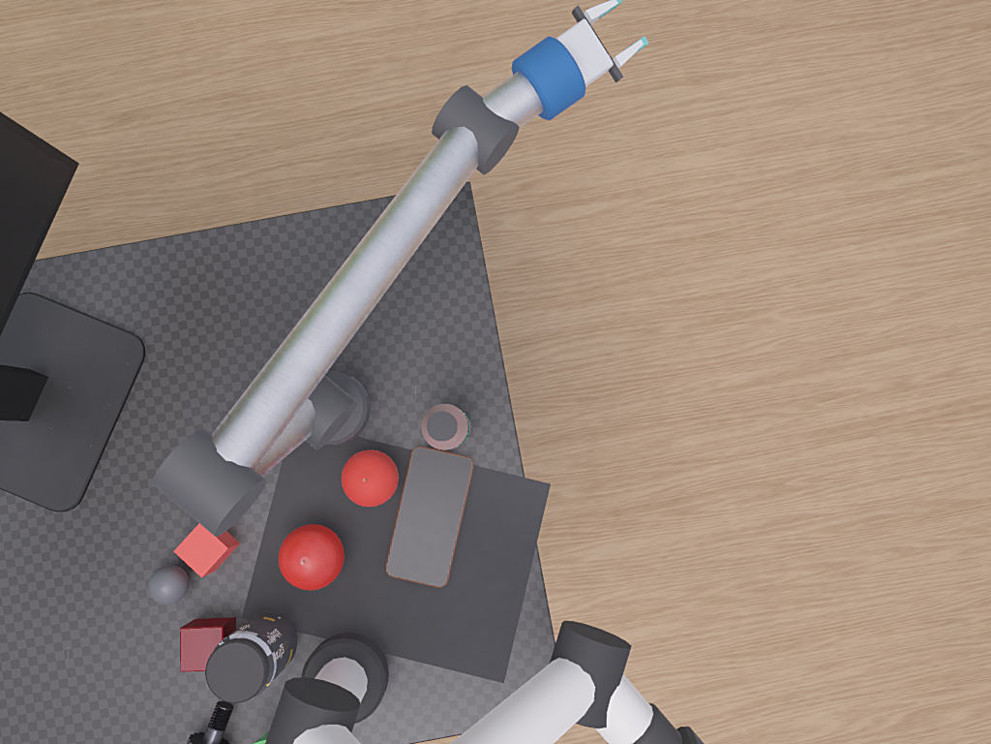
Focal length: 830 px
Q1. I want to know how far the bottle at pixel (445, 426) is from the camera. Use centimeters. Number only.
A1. 81.9

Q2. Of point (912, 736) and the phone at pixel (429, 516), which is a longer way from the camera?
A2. point (912, 736)

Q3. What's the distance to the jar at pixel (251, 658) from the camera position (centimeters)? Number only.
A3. 81.4

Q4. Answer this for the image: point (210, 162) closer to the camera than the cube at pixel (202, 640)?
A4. no

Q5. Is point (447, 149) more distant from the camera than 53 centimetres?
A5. yes

